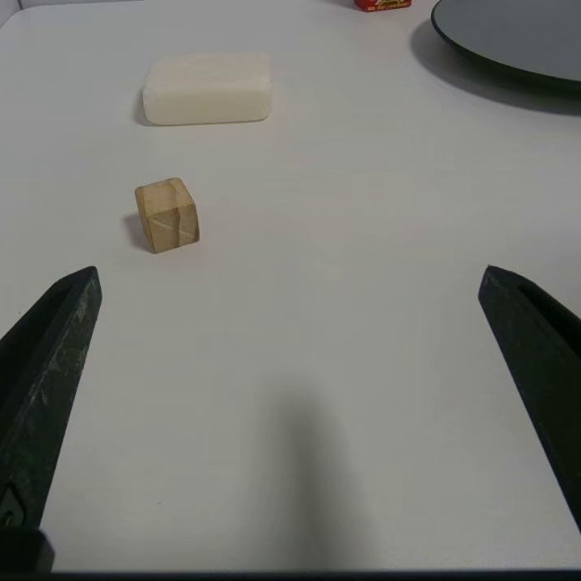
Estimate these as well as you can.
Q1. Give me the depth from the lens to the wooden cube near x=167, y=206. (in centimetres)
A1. 25.3

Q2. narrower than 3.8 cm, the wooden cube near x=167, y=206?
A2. yes

